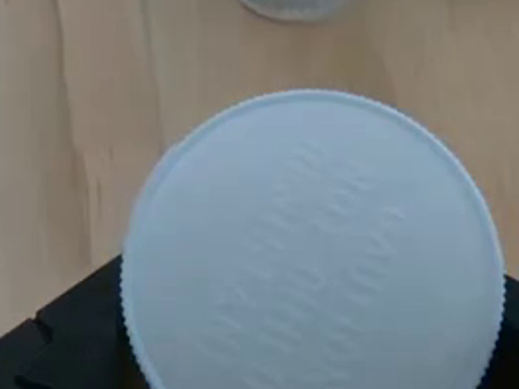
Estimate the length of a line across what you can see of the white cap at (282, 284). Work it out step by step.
Physical size ≈ 4.5 cm
Endpoints: (122, 284), (502, 284)
Apparent size = 502 - 122 = 380 px
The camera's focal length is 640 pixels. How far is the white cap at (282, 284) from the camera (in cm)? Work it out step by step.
Depth = focal length * physical size / apparent size = 640 * 4.5 / 380 = 7.6 cm
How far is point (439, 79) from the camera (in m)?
0.221
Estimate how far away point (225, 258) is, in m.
0.076
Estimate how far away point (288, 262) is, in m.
0.075
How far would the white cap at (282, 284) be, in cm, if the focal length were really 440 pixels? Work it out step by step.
Depth = focal length * physical size / apparent size = 440 * 4.5 / 380 = 5.2 cm
